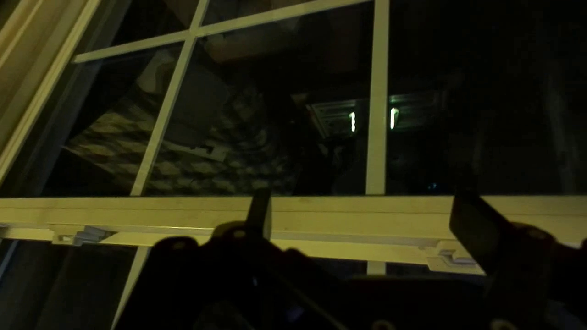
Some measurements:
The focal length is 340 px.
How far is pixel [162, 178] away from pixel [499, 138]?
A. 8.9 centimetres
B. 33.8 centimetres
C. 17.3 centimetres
B. 33.8 centimetres
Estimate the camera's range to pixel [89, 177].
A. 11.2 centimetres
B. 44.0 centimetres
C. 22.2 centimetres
B. 44.0 centimetres
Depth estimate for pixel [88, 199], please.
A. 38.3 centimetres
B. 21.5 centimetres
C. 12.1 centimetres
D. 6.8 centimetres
A. 38.3 centimetres
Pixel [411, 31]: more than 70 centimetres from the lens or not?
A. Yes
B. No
B. No
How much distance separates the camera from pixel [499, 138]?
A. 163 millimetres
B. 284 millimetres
B. 284 millimetres
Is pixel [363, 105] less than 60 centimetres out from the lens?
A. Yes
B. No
A. Yes
